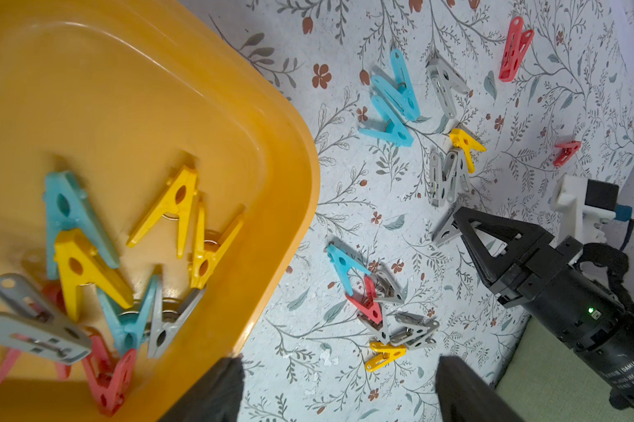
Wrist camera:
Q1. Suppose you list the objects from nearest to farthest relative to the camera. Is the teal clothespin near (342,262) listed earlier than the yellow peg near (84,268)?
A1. No.

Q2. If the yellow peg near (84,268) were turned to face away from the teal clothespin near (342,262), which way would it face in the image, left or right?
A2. Left.

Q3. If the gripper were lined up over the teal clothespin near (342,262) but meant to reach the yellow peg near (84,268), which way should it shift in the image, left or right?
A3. Left.

